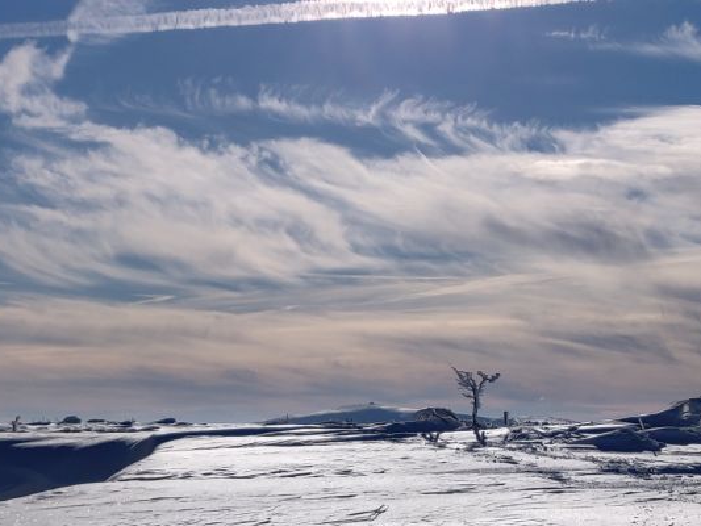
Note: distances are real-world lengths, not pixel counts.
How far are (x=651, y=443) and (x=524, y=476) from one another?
14.7m

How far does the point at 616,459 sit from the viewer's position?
4156 cm

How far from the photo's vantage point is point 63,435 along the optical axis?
56.2 metres

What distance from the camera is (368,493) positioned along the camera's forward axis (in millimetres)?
30306

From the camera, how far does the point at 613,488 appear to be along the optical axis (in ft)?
101

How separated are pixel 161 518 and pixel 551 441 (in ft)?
86.6

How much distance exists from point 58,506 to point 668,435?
28.0 m

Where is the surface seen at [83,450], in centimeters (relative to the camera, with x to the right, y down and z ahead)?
(-946, 670, 5235)

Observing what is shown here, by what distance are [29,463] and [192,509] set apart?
2436cm

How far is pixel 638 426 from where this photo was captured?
5526 centimetres

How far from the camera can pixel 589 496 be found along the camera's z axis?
28846 millimetres

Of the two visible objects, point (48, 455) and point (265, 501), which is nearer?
point (265, 501)

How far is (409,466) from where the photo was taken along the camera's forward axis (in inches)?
1527

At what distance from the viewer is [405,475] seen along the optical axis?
35634mm

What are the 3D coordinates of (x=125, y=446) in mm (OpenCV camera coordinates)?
(-8067, 6646, 52958)

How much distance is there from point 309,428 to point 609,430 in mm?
13806

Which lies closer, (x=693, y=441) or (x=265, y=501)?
(x=265, y=501)

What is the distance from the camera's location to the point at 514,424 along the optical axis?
220ft

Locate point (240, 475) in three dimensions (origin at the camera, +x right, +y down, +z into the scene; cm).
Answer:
(-276, 537, 3684)

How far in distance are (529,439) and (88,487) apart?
21.3 metres
